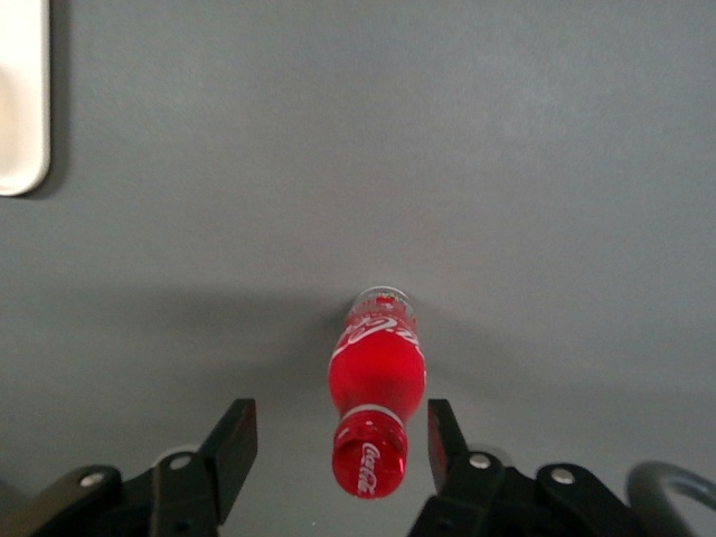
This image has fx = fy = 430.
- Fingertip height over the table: 7in
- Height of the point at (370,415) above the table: 7in
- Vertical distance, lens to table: 13in
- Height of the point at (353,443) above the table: 7in
